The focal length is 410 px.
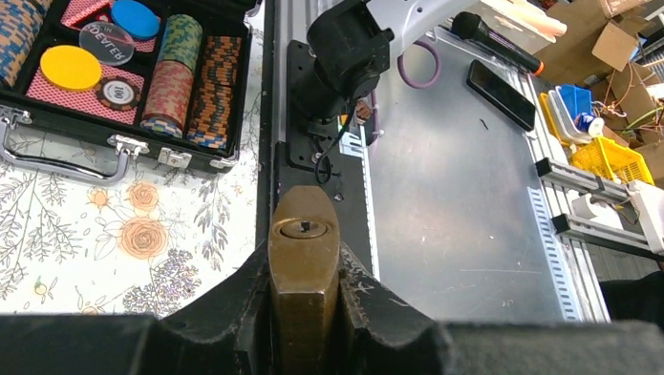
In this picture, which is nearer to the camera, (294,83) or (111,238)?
(111,238)

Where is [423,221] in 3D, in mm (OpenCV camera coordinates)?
(122, 46, 558)

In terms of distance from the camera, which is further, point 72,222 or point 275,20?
point 275,20

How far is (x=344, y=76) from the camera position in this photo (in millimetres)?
430

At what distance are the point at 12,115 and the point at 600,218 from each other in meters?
0.907

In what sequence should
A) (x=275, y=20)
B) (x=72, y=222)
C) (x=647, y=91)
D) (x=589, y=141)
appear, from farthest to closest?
(x=647, y=91) → (x=589, y=141) → (x=275, y=20) → (x=72, y=222)

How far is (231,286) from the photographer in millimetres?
97

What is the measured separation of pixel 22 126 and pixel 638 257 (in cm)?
102.3

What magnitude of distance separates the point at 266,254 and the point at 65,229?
296 millimetres

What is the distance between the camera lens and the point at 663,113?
2.911 m

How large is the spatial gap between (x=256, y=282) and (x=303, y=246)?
0.051ft

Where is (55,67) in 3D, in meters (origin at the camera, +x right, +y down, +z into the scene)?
(-0.254, -0.111, 0.364)

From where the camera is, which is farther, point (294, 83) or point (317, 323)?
point (294, 83)

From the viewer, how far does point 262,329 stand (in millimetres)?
94

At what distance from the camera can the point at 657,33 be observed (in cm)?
350.0

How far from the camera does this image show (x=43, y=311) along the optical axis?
31.7 centimetres

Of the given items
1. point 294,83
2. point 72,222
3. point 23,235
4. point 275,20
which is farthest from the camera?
point 275,20

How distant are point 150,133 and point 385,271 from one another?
29.9 centimetres

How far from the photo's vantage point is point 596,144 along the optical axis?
249.5 cm

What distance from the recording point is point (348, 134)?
0.554 m

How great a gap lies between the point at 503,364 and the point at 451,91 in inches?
29.60

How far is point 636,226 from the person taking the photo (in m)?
0.862

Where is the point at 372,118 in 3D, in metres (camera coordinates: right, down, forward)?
(0.056, -0.097, 0.590)
